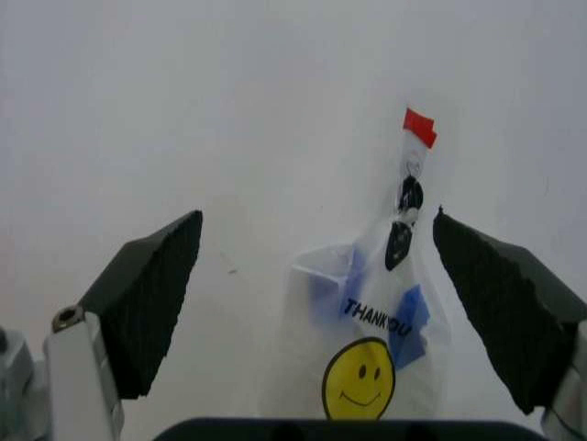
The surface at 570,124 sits 0.520 meters from the camera.
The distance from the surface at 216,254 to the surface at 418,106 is 0.353 meters.
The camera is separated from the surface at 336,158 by 0.448 meters.
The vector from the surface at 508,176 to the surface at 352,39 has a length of 0.323 meters.
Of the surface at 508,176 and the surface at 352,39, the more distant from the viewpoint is the surface at 508,176.
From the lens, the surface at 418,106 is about 0.465 meters away.
